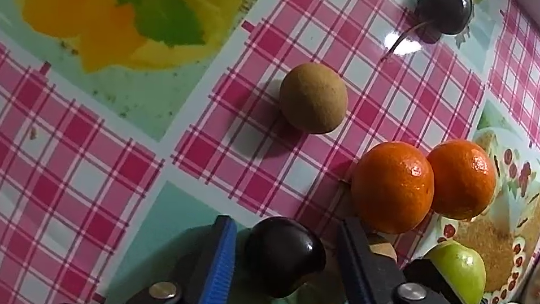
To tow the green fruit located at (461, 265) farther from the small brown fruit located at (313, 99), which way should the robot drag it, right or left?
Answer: right
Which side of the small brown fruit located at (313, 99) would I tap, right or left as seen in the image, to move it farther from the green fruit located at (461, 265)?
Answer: right
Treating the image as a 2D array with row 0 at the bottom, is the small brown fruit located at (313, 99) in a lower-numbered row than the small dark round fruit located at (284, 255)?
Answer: no
